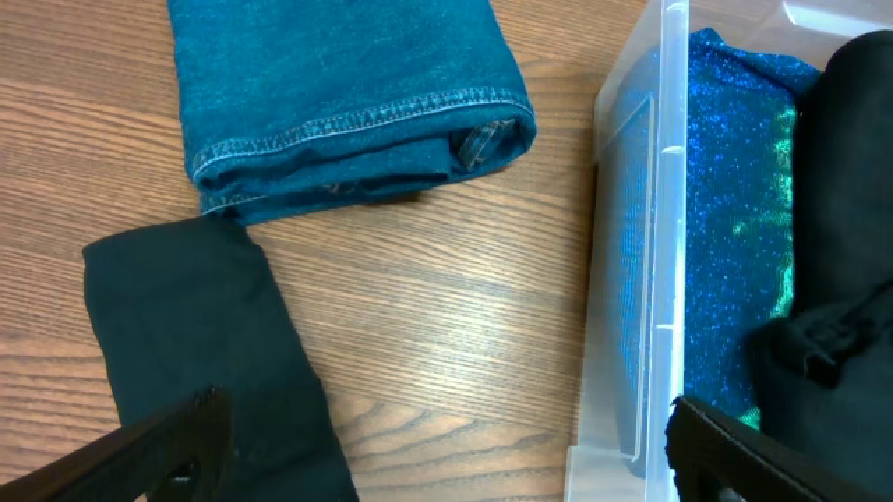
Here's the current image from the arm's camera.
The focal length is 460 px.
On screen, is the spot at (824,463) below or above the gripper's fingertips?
Below.

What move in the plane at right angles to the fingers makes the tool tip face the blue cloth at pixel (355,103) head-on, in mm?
Left by 53 mm and up by 35 mm.

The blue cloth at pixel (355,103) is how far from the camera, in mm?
About 258 mm.

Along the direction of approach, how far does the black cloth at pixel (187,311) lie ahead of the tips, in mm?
About 142 mm.

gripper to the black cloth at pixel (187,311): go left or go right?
Left.

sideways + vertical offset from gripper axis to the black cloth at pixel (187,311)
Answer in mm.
Left by 147 mm and down by 70 mm.

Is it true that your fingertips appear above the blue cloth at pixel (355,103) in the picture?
No.

